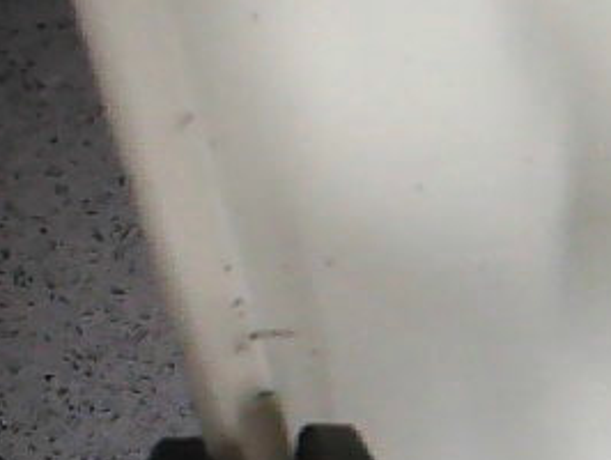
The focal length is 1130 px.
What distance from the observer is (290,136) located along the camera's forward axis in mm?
121

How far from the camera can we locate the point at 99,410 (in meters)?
0.277

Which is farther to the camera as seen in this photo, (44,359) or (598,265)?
(44,359)

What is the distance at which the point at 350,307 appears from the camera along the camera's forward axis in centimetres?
12.6

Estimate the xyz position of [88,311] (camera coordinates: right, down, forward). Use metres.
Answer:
(-0.054, 0.020, 0.280)

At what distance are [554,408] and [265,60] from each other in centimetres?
5.2

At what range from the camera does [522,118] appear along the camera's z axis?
0.404 ft

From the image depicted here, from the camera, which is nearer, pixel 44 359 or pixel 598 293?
pixel 598 293

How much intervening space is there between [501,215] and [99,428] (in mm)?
175

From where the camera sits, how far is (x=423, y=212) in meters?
0.124

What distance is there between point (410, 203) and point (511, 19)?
0.87 inches

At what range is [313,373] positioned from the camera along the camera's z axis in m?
0.128

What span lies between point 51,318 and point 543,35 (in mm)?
186

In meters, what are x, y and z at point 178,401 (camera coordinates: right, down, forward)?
(-0.032, 0.043, 0.280)

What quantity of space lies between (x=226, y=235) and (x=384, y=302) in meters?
0.019

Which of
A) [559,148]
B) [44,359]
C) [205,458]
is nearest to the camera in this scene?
[205,458]

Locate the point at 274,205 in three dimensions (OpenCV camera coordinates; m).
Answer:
(-0.003, -0.003, 0.123)

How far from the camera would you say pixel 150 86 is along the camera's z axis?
0.120 m

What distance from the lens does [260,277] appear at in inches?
4.90

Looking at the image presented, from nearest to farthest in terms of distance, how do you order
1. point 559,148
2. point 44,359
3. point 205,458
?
1. point 205,458
2. point 559,148
3. point 44,359

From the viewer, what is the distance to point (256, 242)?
0.124m

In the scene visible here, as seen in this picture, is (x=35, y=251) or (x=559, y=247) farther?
(x=35, y=251)

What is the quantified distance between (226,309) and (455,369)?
1.06 inches
